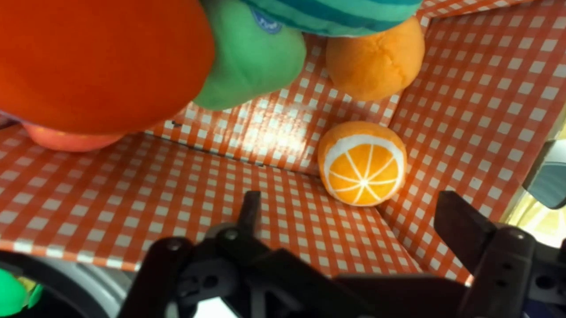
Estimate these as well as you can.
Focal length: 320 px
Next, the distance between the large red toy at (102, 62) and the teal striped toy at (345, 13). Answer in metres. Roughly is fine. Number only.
0.09
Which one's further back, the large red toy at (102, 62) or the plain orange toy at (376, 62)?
plain orange toy
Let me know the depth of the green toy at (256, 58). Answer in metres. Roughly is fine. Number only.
0.14
